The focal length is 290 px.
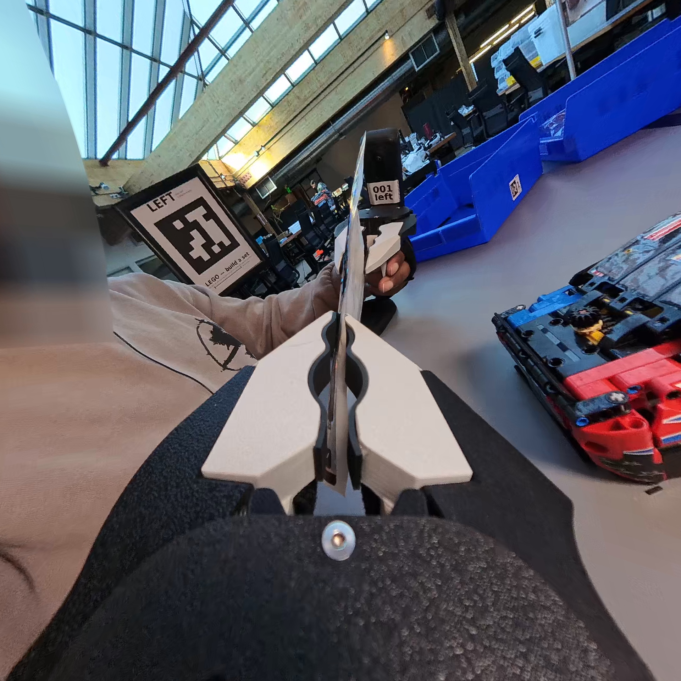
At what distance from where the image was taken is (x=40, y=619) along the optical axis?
0.185 meters

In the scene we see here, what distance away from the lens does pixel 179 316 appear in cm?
39.8

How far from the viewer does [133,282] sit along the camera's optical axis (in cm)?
40.5

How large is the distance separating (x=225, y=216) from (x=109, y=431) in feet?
2.335

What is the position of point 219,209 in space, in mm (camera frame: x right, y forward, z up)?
(-334, 789, 363)

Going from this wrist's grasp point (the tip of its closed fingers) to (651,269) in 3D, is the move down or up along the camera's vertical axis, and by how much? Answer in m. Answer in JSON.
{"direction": "up", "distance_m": 0.022}

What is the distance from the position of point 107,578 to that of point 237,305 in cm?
49.1

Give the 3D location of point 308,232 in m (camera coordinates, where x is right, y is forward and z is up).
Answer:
(-0.533, 4.741, 1.798)

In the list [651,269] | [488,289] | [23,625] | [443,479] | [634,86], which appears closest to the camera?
[443,479]

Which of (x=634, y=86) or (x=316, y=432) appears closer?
(x=316, y=432)

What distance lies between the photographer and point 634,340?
0.139 m

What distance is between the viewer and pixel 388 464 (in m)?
0.067

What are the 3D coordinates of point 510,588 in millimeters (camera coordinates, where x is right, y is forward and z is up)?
(26, 44, -38)

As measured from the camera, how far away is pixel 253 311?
0.520 meters

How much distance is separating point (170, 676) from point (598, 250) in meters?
0.390

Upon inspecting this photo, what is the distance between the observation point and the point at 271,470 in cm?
6.4

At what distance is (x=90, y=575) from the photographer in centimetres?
4.9

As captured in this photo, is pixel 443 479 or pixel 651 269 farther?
pixel 651 269

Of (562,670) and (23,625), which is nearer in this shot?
(562,670)

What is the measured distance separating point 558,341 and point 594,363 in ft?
0.081

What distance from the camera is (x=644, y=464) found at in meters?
0.123

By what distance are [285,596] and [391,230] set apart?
0.318m

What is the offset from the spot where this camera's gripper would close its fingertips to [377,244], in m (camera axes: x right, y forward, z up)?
(0.037, 0.131, 0.081)

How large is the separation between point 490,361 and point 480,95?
15.933 ft

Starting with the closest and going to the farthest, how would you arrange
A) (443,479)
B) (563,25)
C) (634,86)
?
(443,479) → (634,86) → (563,25)

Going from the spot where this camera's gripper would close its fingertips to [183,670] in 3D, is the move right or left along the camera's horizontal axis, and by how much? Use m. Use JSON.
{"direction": "left", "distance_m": 0.020}

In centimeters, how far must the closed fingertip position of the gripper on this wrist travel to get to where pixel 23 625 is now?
28.0
